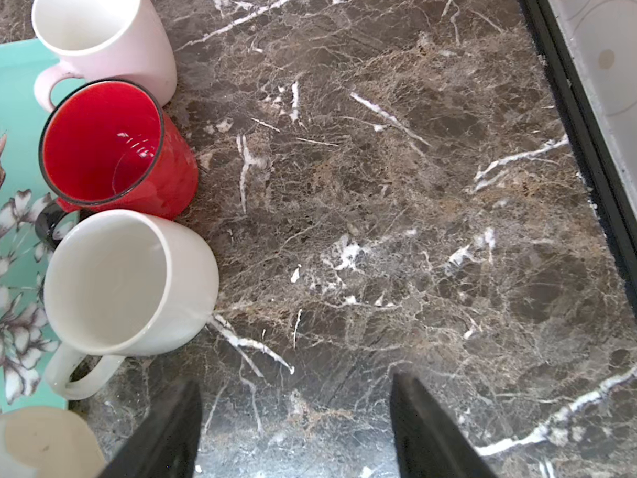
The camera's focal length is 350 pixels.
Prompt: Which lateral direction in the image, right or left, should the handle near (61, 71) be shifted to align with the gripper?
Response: Right

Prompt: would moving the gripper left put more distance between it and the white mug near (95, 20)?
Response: No

